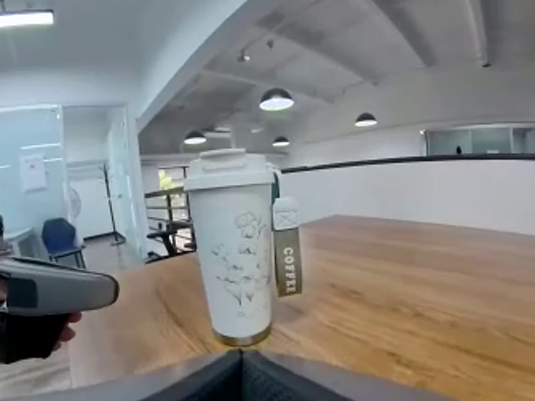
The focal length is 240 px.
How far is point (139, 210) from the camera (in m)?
3.661
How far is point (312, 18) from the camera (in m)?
3.136
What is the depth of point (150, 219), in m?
3.809
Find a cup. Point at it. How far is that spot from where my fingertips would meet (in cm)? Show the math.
Where the fingertips would meet: pixel (226, 345), depth ≈ 10.7 cm
Cup: pixel (240, 250), depth ≈ 22.3 cm
Ahead = object depth − fingertip depth = 22.3 − 10.7 = 11.6 cm
Right of the fingertips ≈ 0.6 cm
Down from the fingertips ≈ -3.6 cm
Distance = √(ahead² + right² + down²) = √(11.6² + 0.6² + (-3.6)²) = 12.2 cm
